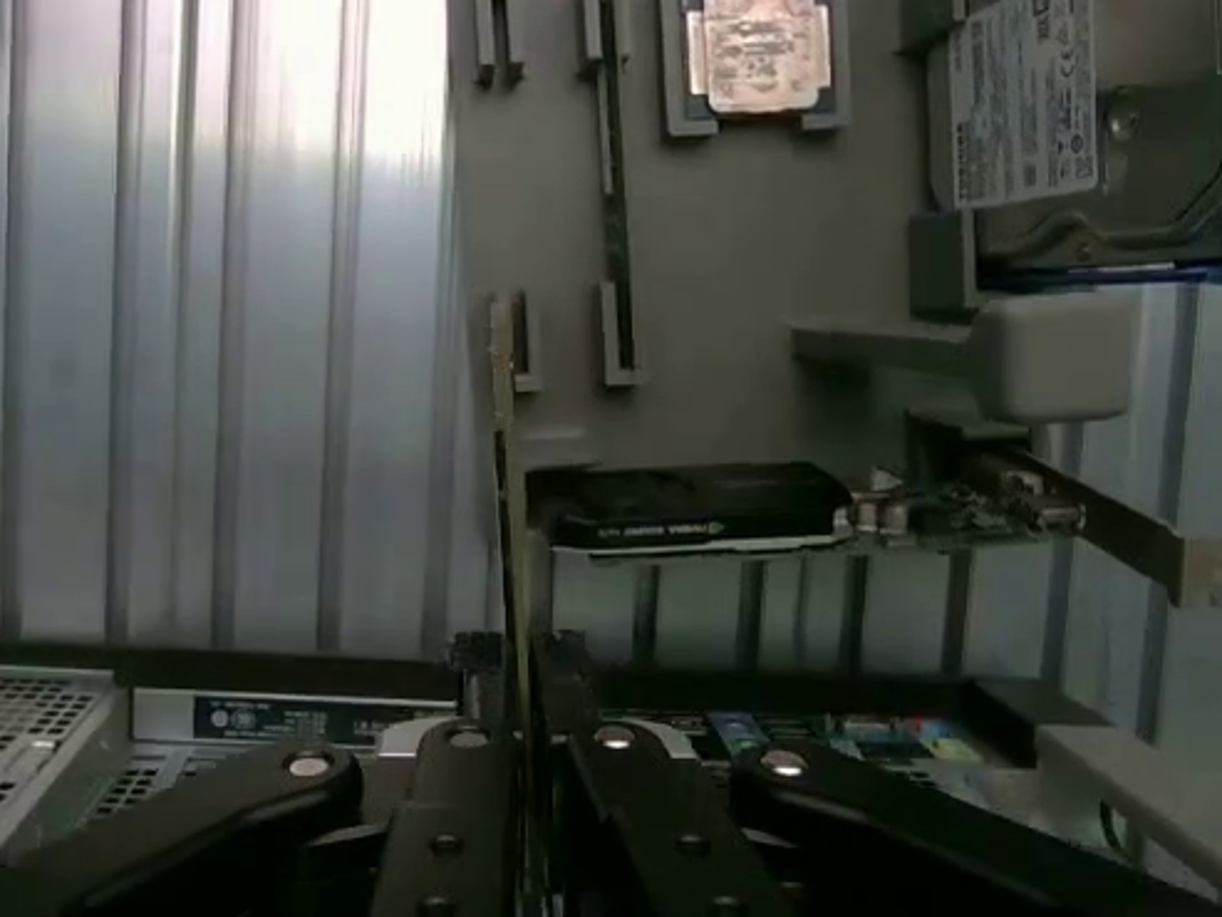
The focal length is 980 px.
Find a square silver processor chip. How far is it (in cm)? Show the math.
Pixel: (767, 53)
Opposite edges: (704, 51), (825, 45)
Size in the image = √((825 − 704)² + (51 − 45)²) = 121 px
Real size ≈ 4.3 cm
Depth = focal length × real size ÷ size in the image = 980 × 4.3 ÷ 121 = 34.8 cm
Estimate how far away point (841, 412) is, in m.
0.355
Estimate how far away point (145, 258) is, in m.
0.355
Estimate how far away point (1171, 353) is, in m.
0.367
